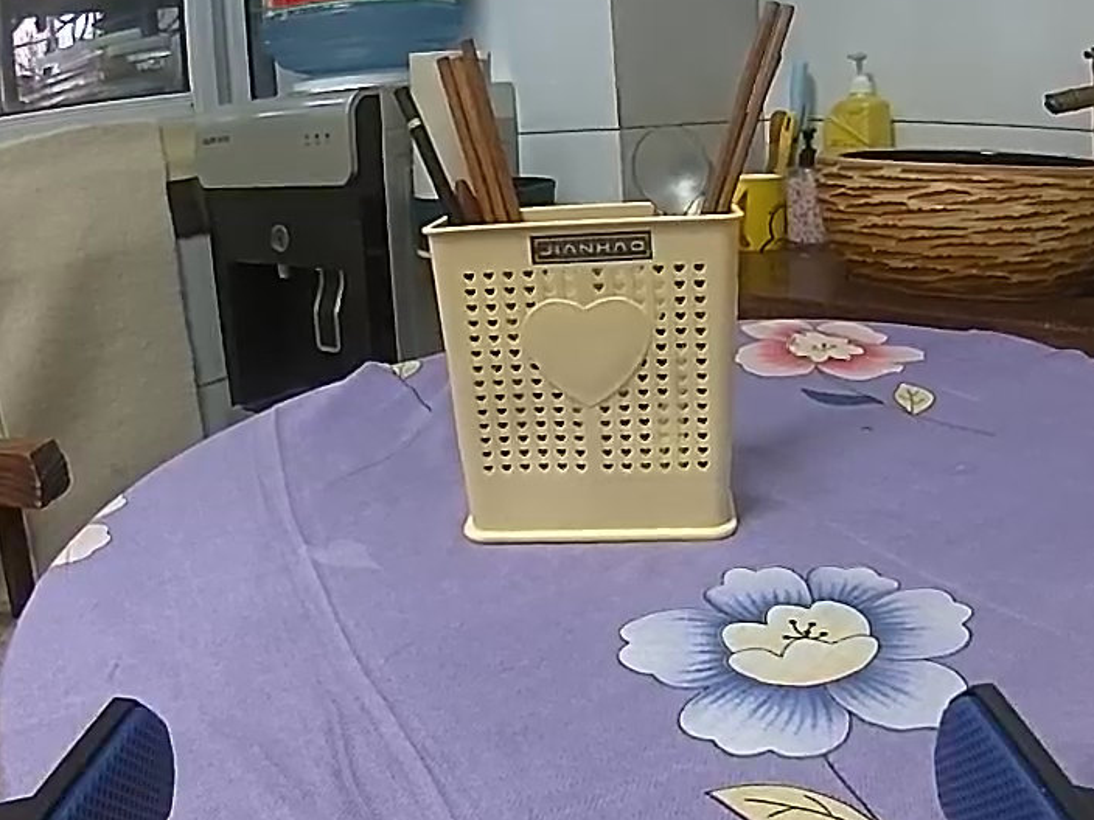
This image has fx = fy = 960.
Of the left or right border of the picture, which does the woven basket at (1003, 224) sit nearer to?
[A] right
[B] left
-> [A] right
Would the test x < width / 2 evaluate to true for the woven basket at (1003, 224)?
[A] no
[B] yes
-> [A] no
